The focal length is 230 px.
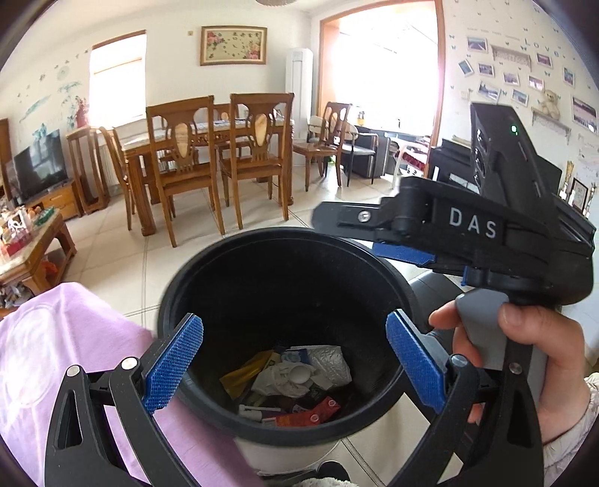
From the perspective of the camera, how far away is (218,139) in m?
1.537

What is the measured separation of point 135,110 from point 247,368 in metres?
3.558

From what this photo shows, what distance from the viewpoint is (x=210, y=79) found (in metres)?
2.470

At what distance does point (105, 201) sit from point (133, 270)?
5.736ft

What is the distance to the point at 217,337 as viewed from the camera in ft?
1.043

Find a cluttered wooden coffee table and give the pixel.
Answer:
(33, 247)

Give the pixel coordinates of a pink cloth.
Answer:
(56, 356)

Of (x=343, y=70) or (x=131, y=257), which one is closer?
(x=131, y=257)

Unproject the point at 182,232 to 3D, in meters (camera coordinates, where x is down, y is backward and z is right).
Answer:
(-0.153, -1.749, -0.927)

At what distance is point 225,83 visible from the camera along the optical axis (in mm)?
2606

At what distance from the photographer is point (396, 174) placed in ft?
9.289

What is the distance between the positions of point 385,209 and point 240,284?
10.80 inches

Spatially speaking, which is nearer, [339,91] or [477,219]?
[477,219]

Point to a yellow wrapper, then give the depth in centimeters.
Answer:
(243,374), 36.9 centimeters

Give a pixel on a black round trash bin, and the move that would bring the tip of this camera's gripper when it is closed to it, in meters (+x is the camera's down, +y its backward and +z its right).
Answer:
[210,269], offset (-0.011, -0.156, -0.109)

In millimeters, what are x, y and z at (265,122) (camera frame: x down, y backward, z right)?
(-894, -1419, -203)

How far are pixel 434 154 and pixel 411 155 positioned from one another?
1162 mm

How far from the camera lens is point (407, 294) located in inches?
9.49

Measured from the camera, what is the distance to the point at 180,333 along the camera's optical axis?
8.8 cm

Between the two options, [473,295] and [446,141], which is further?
[446,141]

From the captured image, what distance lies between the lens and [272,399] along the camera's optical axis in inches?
13.53
